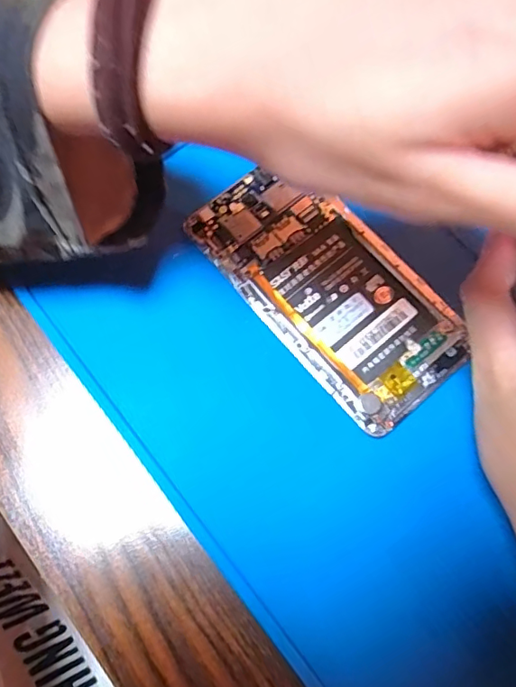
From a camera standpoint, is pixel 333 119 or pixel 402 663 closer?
pixel 333 119

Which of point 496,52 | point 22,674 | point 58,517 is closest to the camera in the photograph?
point 496,52

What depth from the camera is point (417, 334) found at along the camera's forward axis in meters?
0.248

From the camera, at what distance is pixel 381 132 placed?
0.128 meters

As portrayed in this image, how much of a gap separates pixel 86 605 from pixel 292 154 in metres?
0.199

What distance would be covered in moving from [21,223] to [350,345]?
0.489 feet

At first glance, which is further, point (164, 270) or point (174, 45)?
point (164, 270)

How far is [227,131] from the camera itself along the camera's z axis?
14.5 cm

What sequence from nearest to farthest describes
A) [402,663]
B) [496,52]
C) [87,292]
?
[496,52], [402,663], [87,292]

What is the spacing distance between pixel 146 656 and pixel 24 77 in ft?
0.714

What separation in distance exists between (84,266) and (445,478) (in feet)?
0.653

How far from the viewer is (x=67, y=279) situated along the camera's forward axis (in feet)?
0.872

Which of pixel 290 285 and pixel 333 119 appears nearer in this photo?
pixel 333 119

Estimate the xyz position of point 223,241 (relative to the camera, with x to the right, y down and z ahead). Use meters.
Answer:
(-0.017, -0.051, 0.262)

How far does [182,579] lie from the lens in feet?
0.745

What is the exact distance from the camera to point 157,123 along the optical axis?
0.147 m

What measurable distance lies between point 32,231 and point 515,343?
18.4cm

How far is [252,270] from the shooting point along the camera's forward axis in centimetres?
25.8

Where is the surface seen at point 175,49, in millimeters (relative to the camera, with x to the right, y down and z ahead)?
(-21, -76, 136)

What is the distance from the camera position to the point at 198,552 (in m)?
0.232

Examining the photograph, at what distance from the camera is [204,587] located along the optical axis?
226 millimetres

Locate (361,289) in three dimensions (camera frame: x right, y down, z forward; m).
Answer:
(0.050, -0.026, 0.256)
